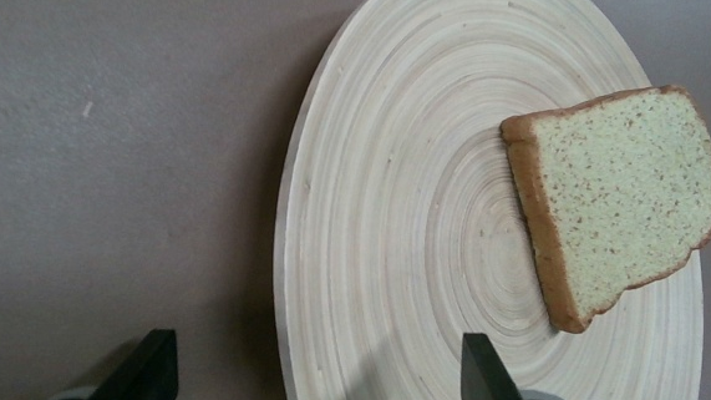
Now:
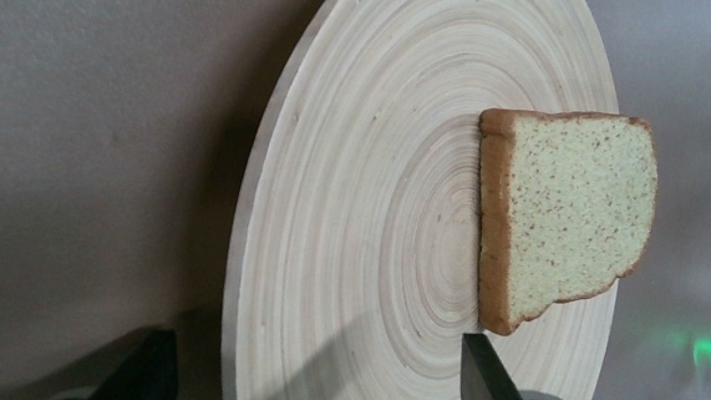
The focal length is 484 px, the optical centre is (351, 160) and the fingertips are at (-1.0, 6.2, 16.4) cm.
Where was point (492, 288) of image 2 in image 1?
[554, 288]
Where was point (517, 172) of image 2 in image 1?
[549, 172]
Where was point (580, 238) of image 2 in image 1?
[637, 220]
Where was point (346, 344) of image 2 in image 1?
[411, 370]
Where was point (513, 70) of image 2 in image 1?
[523, 75]
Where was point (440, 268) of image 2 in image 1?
[495, 280]
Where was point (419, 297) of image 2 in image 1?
[478, 312]
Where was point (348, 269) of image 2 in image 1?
[397, 302]
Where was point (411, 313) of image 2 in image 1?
[474, 329]
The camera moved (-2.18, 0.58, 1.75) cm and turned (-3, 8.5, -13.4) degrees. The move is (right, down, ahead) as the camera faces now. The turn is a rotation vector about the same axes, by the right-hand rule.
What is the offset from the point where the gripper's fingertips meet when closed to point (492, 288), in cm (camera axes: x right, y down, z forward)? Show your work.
Match in image 1: (554, 288)
Lens distortion: small
Corrected for the turn = (554, 288) rotated by (3, -8.5, 13.4) degrees = (443, 289)
Parallax in x = 443 - 492 = -49 px
Pixels from centre = 443 - 351 = 92 px
Depth = (focal length · move right - pixels from centre · move ahead) / parallax = (484 · (-2.18) - 92 · 1.75) / (-49) = (-1055.12 - 161) / (-49) = -1216.12 / (-49) = 24.8 cm
Right of the camera = (x - centre x) · depth / focal length = (492 - 351) · 24.8 / 484 = 7.2 cm
Down from the camera = (y - centre y) · depth / focal length = (288 - 160) · 24.8 / 484 = 6.6 cm
Offset = (right, down, depth) - fingertips = (7.2, 6.6, 24.8) - (-1.0, 6.2, 16.4) = (8.2, 0.4, 8.4) cm
Would closing now pinch that exact spot? no
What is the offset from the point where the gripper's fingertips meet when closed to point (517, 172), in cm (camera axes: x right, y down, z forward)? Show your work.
Match in image 1: (549, 172)
Lens distortion: small
Corrected for the turn = (549, 172) rotated by (3, -8.5, 13.4) degrees = (465, 182)
Parallax in x = 465 - 517 = -52 px
Pixels from centre = 465 - 351 = 114 px
Depth = (focal length · move right - pixels from centre · move ahead) / parallax = (484 · (-2.18) - 114 · 1.75) / (-52) = (-1055.12 - 199.5) / (-52) = -1254.62 / (-52) = 24.1 cm
Right of the camera = (x - centre x) · depth / focal length = (517 - 351) · 24.1 / 484 = 8.3 cm
Down from the camera = (y - centre y) · depth / focal length = (172 - 160) · 24.1 / 484 = 0.6 cm
Offset = (right, down, depth) - fingertips = (8.3, 0.6, 24.1) - (-1.0, 6.2, 16.4) = (9.3, -5.6, 7.7) cm
Would closing now pinch that exact spot? no
